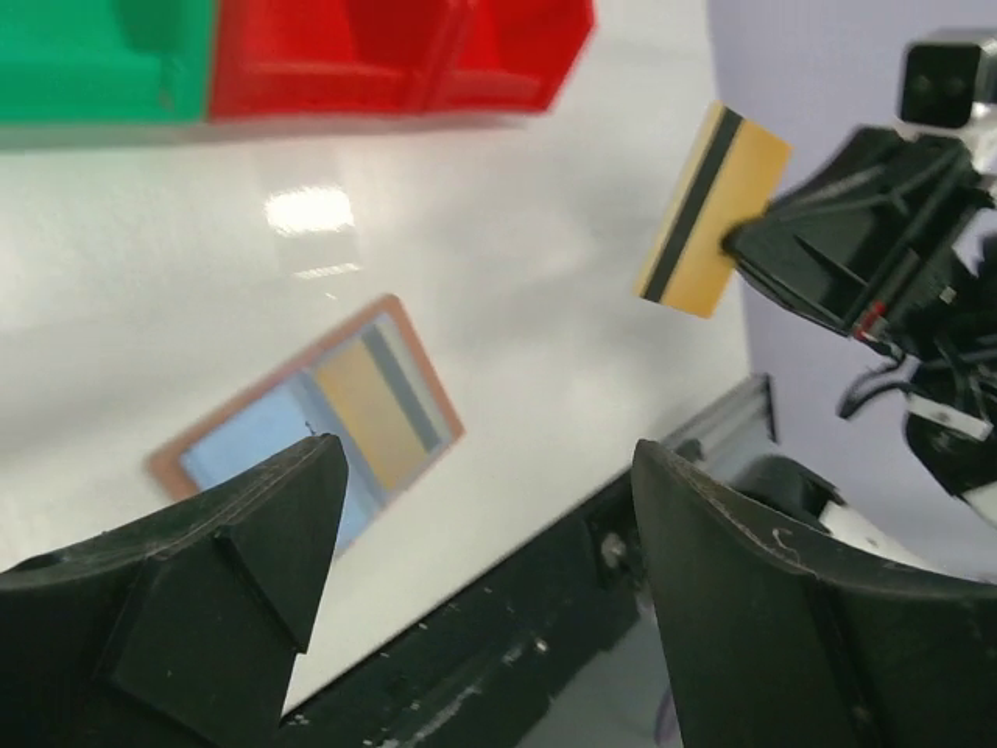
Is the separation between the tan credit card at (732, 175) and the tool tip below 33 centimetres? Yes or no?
yes

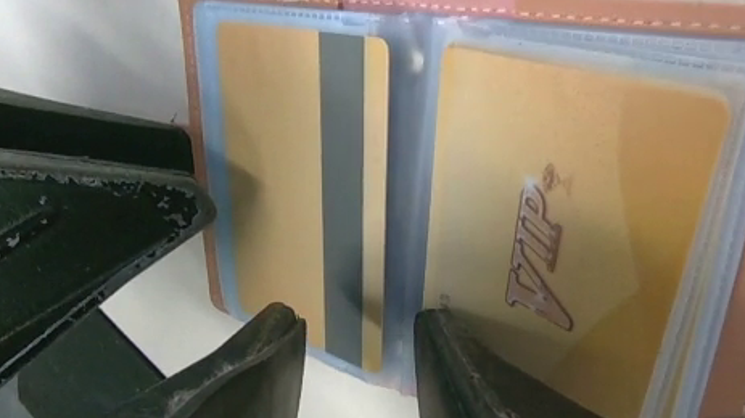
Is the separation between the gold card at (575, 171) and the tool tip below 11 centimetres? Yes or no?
yes

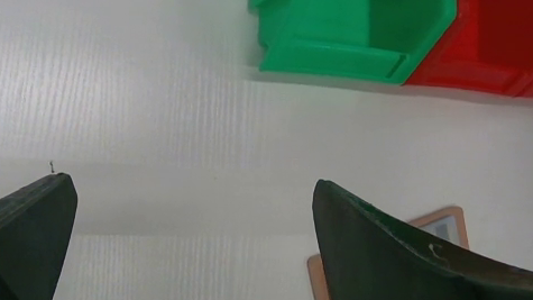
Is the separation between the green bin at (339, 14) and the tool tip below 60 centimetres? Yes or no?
yes

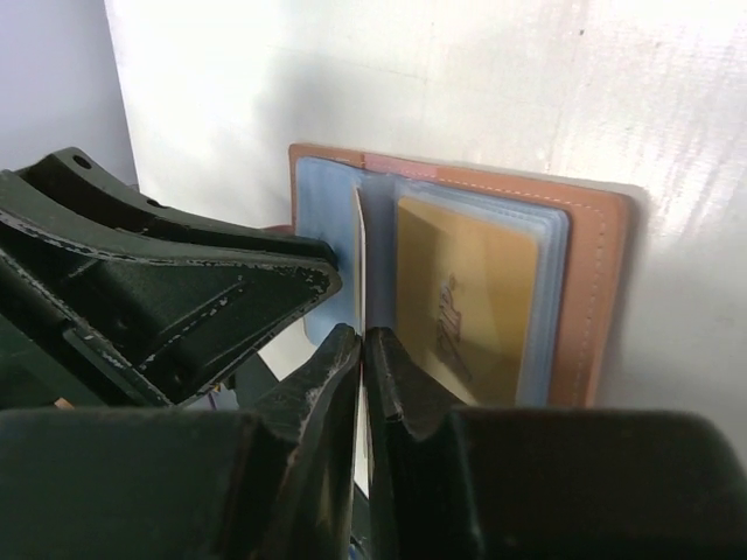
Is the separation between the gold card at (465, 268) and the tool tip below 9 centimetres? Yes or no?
yes

